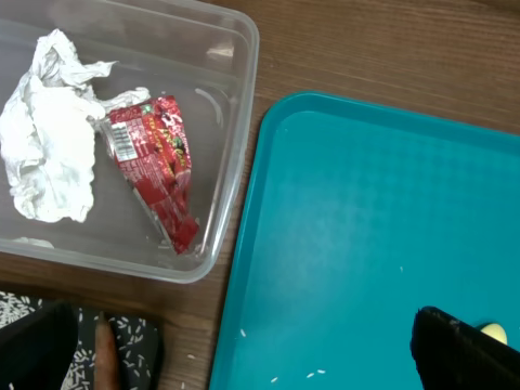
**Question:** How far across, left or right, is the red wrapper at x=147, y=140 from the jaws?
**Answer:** Looks like 3.3 in to the left.

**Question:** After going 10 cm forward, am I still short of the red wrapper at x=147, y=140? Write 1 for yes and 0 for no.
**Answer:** 1

